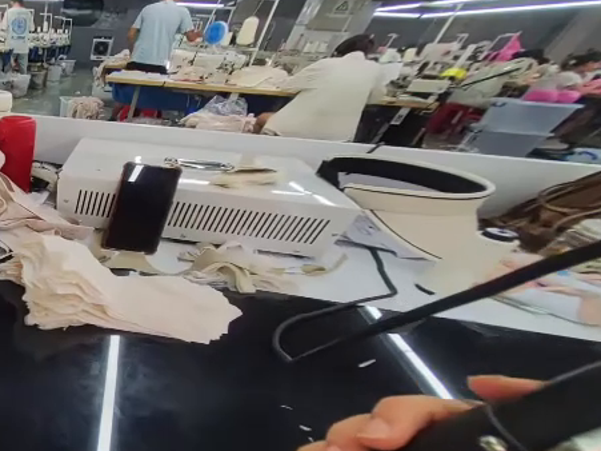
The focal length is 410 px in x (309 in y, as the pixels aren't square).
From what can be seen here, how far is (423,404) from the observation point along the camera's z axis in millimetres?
200

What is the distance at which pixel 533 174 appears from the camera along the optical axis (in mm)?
1010

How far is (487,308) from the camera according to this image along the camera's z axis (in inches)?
29.31

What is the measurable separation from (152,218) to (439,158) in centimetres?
52.6

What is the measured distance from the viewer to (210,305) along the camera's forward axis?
18.94 inches

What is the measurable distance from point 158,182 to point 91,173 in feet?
0.33

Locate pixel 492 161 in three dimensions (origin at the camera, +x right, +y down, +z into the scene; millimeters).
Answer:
(257, -125, 992)

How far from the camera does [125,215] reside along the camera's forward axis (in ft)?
1.84

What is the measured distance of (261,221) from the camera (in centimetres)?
67.5

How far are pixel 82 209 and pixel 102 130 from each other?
27.7cm

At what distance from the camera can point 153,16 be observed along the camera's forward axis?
3.84 m

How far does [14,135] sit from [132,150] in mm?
202

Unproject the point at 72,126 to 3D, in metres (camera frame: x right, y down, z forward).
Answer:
(-0.359, -0.266, 0.744)

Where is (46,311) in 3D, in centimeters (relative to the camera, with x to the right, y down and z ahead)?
(-19.7, 10.0, 34.1)

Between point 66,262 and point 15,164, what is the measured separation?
1.238 feet

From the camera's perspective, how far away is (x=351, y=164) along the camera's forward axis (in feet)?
2.83

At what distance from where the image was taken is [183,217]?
63.9cm
